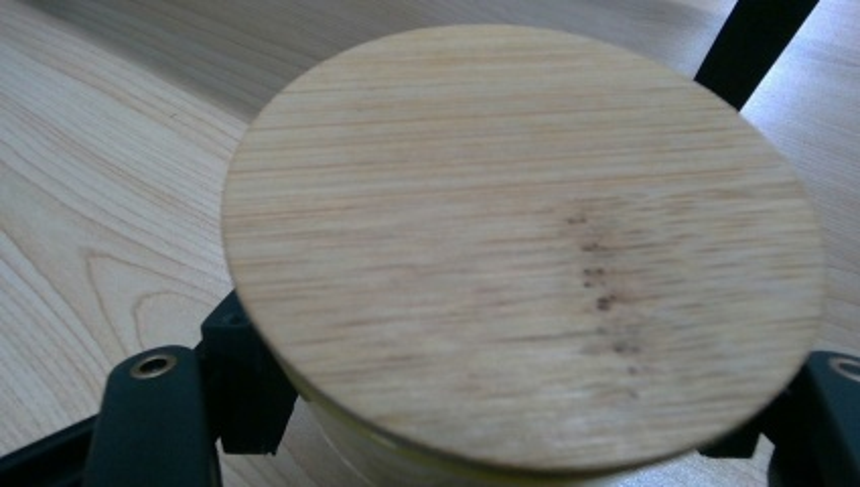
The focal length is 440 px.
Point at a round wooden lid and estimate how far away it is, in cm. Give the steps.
Location: (524, 242)
Opposite edges: (226, 249), (820, 249)
Span in pixels = 820 - 226 = 594 px
Real span ≈ 5.9 cm
Distance = focal length · real span / span in pixels = 440 · 5.9 / 594 = 4.4 cm
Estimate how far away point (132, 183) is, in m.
0.165
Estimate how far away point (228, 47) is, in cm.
22.5
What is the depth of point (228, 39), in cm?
23.0
